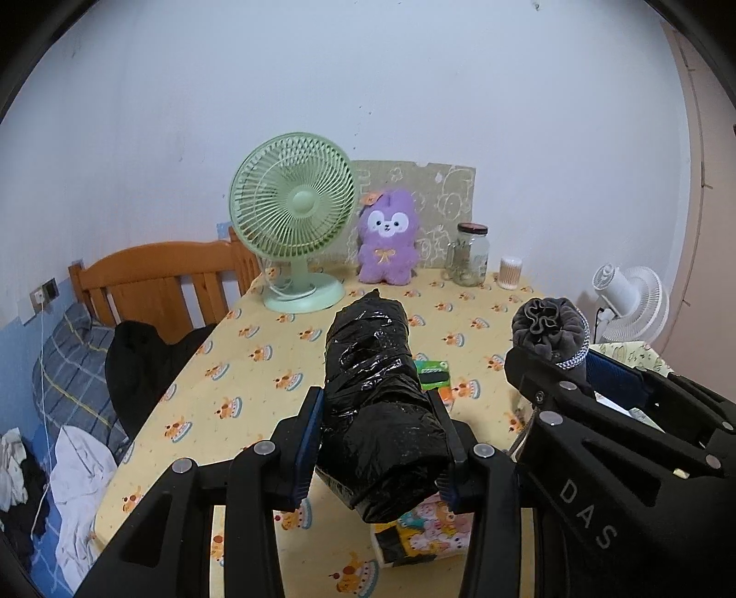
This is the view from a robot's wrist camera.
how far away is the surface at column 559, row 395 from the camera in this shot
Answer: 3.0 inches
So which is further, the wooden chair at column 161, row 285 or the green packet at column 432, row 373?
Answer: the wooden chair
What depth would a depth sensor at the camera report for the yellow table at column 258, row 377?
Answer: 14.3 inches
